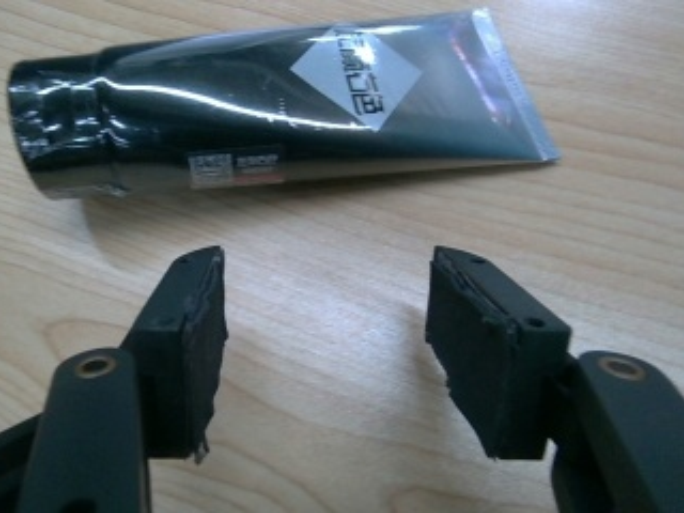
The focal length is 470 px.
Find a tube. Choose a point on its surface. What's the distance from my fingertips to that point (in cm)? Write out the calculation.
Where the fingertips would meet: at (324, 283), depth: about 11.2 cm
Tube: at (394, 95), depth: about 13.1 cm
Ahead = object depth - fingertip depth = 13.1 - 11.2 = 1.9 cm
Right of the fingertips: about 2.1 cm
Down from the fingertips: about -5.2 cm
Straight-line distance = sqrt(ahead^2 + right^2 + down^2) = sqrt(1.9^2 + 2.1^2 + (-5.2)^2) = 5.9 cm
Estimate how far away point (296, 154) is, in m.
0.126
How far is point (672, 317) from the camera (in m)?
0.117
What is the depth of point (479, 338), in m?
0.076
